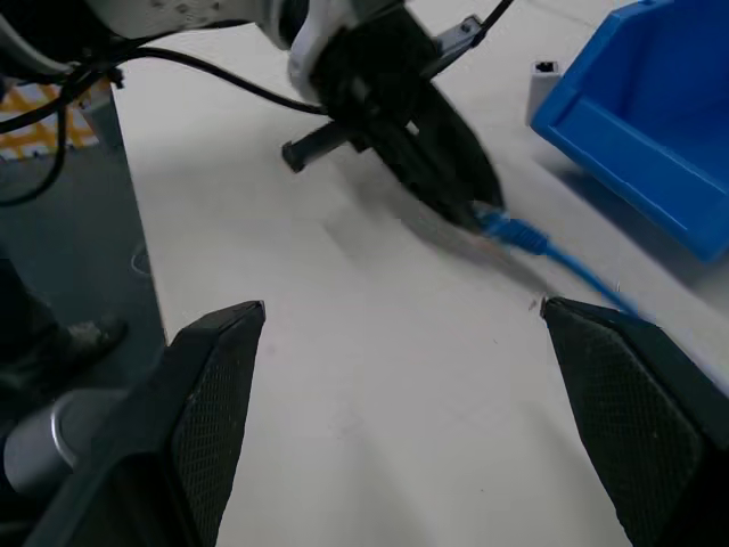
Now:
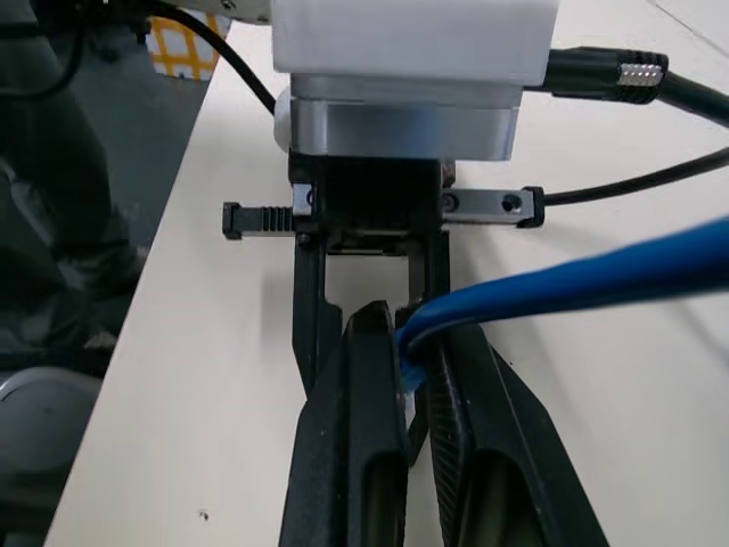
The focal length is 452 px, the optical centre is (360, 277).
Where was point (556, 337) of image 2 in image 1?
hidden
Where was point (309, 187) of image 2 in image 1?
moved
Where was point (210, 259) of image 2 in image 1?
[191, 235]
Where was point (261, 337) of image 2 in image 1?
[254, 262]
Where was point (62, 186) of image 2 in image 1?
out of view
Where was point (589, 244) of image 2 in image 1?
hidden
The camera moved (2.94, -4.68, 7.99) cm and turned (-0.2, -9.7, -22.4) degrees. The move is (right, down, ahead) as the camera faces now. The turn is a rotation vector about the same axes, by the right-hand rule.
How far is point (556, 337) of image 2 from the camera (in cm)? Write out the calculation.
Same point in image 1: hidden, so can't triangulate
Depth ≈ 17.7 cm
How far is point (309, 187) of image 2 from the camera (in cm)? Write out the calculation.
Same point in image 1: it moved, so can't triangulate
Depth ≈ 12.5 cm
